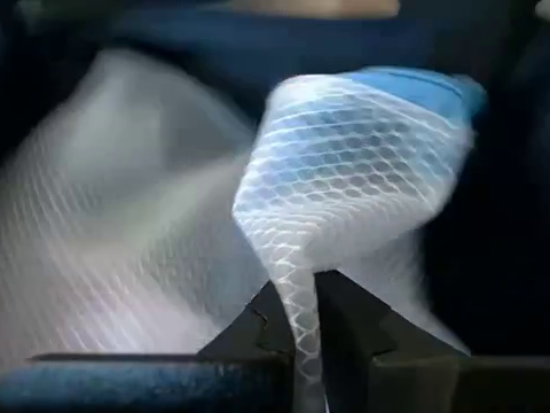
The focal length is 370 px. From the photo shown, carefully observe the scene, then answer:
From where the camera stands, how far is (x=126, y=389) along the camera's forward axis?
0.111ft

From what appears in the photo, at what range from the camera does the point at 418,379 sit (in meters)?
0.04

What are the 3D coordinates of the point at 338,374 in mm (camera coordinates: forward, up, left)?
(75, -34, -13)

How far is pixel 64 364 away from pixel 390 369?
1.63 inches

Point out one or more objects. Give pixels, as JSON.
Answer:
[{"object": "white mesh pouch", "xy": [348, 161]}]

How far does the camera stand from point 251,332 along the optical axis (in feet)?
0.20

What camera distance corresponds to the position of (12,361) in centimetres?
12.3

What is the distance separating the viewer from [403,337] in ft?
0.20

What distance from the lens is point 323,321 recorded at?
0.08 m

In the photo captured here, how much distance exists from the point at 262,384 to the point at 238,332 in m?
0.03

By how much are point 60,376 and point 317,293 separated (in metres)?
0.06

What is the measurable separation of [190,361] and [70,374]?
1.1cm

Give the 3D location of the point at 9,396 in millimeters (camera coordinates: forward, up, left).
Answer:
(34, -18, 25)

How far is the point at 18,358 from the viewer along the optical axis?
0.12 m

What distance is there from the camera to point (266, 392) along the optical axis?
3.4 cm
